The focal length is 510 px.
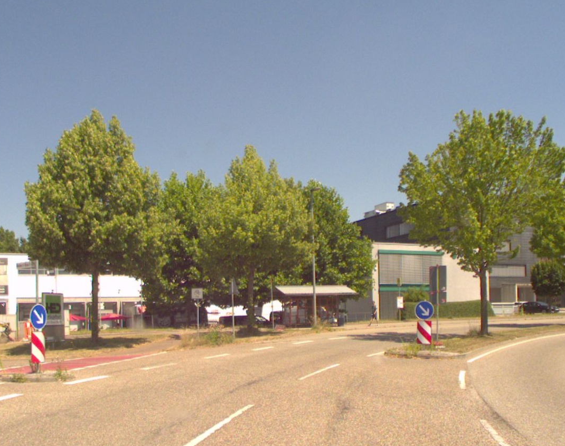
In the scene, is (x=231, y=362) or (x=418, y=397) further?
(x=231, y=362)

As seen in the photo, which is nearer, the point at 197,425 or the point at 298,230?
the point at 197,425

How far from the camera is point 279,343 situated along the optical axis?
21.0 m

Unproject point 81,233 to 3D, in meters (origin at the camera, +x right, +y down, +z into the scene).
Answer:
(-8.05, 0.37, 19.83)

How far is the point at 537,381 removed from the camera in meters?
11.5

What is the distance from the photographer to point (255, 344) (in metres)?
20.8

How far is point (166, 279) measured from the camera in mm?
34038

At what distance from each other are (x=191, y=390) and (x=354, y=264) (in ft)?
99.4

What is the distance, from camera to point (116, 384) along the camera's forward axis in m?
10.2

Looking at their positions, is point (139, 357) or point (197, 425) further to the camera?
point (139, 357)

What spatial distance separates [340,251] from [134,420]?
31.3m

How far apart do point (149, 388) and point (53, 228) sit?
1126 centimetres

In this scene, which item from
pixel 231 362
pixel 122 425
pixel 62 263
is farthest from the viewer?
pixel 62 263

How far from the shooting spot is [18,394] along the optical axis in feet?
29.2

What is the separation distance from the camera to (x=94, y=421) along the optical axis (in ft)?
21.9

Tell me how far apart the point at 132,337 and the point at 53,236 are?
1015 cm

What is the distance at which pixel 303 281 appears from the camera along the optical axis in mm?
37194

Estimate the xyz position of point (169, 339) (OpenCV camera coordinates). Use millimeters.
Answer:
(-6009, 5939, 25839)

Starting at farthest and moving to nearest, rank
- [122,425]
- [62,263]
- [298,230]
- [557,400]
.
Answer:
1. [298,230]
2. [62,263]
3. [557,400]
4. [122,425]

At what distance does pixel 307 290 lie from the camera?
112ft

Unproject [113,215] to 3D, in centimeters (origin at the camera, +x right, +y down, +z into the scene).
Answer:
(-730, -33, 2162)

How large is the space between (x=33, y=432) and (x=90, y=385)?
4082 millimetres

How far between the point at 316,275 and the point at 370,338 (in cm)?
1318
